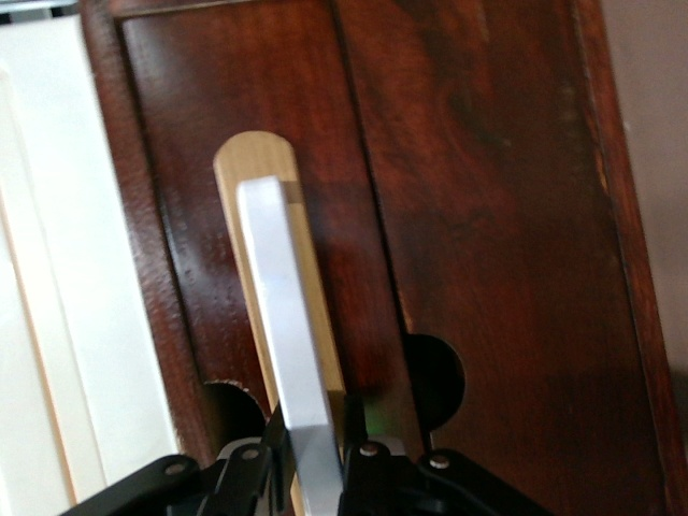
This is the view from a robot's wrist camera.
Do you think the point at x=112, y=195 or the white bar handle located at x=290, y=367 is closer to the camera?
white bar handle located at x=290, y=367
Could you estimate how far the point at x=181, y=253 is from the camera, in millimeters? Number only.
158
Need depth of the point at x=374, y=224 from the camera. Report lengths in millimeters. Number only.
166
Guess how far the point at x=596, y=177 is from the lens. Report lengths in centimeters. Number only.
17.5
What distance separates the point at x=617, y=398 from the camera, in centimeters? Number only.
17.9
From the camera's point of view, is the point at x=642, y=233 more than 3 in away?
Yes.
